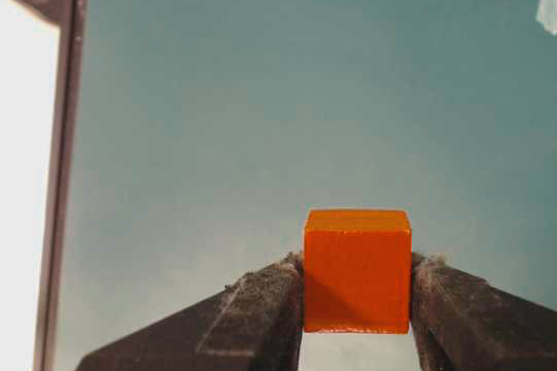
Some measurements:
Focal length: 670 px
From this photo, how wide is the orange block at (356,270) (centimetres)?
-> 2.2 centimetres
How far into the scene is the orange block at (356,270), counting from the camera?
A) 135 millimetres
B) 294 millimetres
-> A
